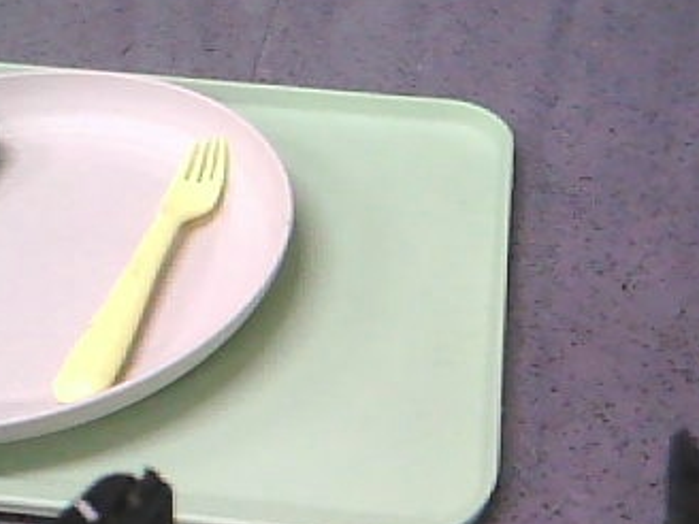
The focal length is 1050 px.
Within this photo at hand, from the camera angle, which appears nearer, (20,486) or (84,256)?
(20,486)

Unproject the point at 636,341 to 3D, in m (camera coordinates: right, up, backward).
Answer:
(0.114, -0.032, -0.415)

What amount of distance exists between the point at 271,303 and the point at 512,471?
12.4cm

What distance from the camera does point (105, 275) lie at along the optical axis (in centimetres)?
44.8

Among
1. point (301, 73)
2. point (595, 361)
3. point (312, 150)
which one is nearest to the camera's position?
point (595, 361)

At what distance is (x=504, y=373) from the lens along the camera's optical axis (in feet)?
1.323

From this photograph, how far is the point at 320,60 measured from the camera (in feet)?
1.915

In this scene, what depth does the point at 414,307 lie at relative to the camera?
0.428m

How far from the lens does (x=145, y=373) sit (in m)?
0.363

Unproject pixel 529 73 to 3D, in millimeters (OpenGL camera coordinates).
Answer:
(99, 104, -572)

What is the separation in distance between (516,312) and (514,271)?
0.025 metres

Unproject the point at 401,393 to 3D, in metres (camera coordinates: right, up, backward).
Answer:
(0.020, -0.049, -0.394)

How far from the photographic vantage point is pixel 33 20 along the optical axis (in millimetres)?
619

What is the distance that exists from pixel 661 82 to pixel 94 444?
0.357 metres

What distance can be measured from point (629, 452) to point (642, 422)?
1.5 centimetres

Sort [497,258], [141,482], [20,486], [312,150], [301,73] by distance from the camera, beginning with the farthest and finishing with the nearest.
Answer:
[301,73], [312,150], [497,258], [20,486], [141,482]

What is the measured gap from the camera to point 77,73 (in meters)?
0.516

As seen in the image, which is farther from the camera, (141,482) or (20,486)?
(20,486)

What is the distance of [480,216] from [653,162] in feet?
0.324

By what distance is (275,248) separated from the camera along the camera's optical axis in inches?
16.61

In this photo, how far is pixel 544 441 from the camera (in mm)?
378

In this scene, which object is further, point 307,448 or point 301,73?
point 301,73

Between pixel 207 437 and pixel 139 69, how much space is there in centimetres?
26.7
